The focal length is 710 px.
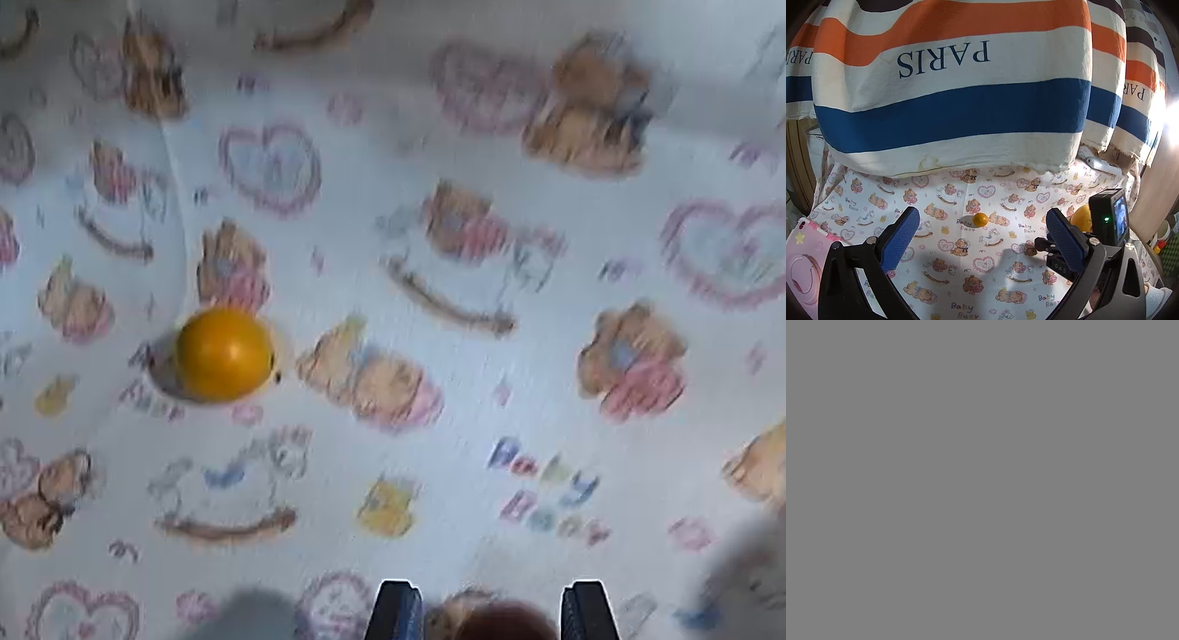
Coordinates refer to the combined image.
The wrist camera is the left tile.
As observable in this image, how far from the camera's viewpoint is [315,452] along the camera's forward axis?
0.644ft

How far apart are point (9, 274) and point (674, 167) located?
268 mm

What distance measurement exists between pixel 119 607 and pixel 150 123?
5.76 inches

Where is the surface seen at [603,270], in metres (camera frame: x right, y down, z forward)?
(0.055, -0.014, 0.178)

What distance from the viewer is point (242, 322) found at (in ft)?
0.684

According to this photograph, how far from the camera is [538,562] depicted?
0.160 meters

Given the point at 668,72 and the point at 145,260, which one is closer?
the point at 668,72

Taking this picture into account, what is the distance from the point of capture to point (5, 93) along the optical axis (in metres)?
0.235

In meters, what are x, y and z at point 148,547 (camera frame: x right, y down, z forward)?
(-0.069, 0.060, 0.178)

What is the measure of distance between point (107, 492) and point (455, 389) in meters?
0.109

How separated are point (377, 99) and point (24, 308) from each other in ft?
0.614

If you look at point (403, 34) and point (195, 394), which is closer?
point (403, 34)

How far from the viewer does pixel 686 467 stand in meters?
0.174

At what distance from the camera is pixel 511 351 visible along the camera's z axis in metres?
0.201

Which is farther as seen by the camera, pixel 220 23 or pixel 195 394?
pixel 195 394

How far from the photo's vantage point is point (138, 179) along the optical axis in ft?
0.759

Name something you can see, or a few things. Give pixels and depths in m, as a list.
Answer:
- teddy-bear cloth (721, 223): 0.155 m

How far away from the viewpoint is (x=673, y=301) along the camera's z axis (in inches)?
6.82
